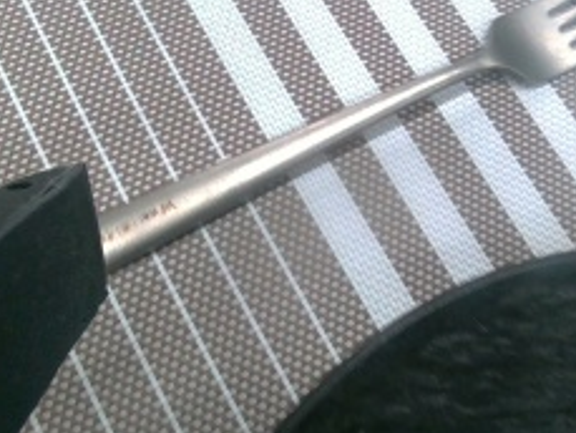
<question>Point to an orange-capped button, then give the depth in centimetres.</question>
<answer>not found</answer>
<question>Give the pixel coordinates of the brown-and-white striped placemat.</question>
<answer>(187, 61)</answer>
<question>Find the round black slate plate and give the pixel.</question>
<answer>(564, 424)</answer>
